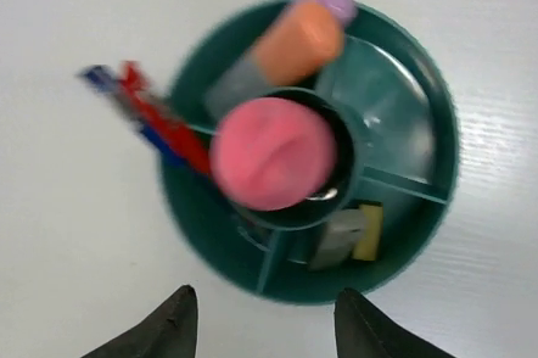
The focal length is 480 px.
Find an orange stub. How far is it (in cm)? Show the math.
Position in the image: (306, 38)
Opposite edges: (280, 18), (315, 71)
Span in the image = sqrt((315 - 280)**2 + (71 - 18)**2) = 64 px
True span ~ 2.5 cm
Depth = focal length * true span / span in the image = 480 * 2.5 / 64 = 18.8 cm
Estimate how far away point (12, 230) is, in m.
0.388
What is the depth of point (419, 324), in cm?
32.7
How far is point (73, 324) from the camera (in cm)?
39.2
